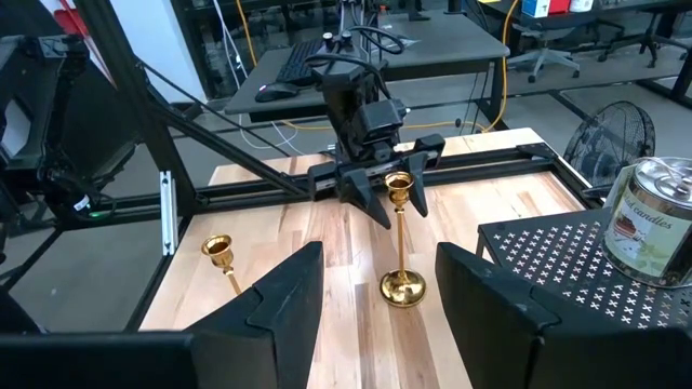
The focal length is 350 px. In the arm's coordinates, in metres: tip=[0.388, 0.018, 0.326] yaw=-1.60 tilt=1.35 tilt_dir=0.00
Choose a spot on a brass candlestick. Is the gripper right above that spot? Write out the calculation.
Brass candlestick: pixel (402, 284)
Going straight down, the gripper lands: below the picture
Gap right in the picture ~ 0.018 m
Gap up in the picture ~ 0.270 m
Picture right, in the arm's axes = (cos(yaw), sin(yaw)) = (cos(-1.60), sin(-1.60)) = (-0.029, -1.000)
Picture up, in the arm's axes = (-sin(yaw), cos(yaw)) = (1.000, -0.029)
Move = gap right * picture right + gap up * picture up = 0.018 * (-0.029, -1.000) + 0.270 * (1.000, -0.029) = (0.269, -0.026) m
New position = tip + move = (0.388, 0.018) + (0.269, -0.026) = (0.657, -0.008) m
Distance to move = sqrt(0.269**2 + (-0.026)**2) = 0.270 m
Lined up (within 0.02 m)? 0.270 >= 0.02, so no
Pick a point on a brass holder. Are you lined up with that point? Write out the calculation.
Brass holder: pixel (217, 243)
Going straight down, the gripper lands: below the picture
Gap right in the picture ~ -0.186 m
Gap up in the picture ~ 0.214 m
Picture right, in the arm's axes = (cos(yaw), sin(yaw)) = (cos(-1.60), sin(-1.60)) = (-0.029, -1.000)
Picture up, in the arm's axes = (-sin(yaw), cos(yaw)) = (1.000, -0.029)
Move = gap right * picture right + gap up * picture up = -0.186 * (-0.029, -1.000) + 0.214 * (1.000, -0.029) = (0.219, 0.180) m
New position = tip + move = (0.388, 0.018) + (0.219, 0.180) = (0.607, 0.198) m
Distance to move = sqrt(0.219**2 + 0.180**2) = 0.283 m
Lined up (within 0.02 m)? 0.283 >= 0.02, so no
